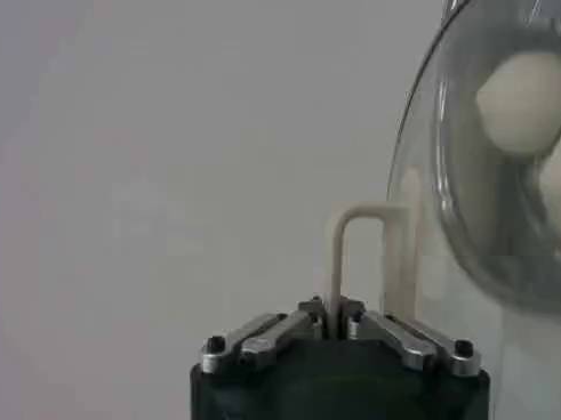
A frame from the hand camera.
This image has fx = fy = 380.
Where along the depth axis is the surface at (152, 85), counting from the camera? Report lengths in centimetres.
Roughly 51.9 cm
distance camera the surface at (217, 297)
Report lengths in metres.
Roughly 0.570 m
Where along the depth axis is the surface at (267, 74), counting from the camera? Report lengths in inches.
Roughly 20.0 in
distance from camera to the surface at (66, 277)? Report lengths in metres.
Roughly 0.567 m
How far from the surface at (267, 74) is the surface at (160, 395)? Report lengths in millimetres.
Roughly 507 mm
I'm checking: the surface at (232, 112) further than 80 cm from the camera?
No
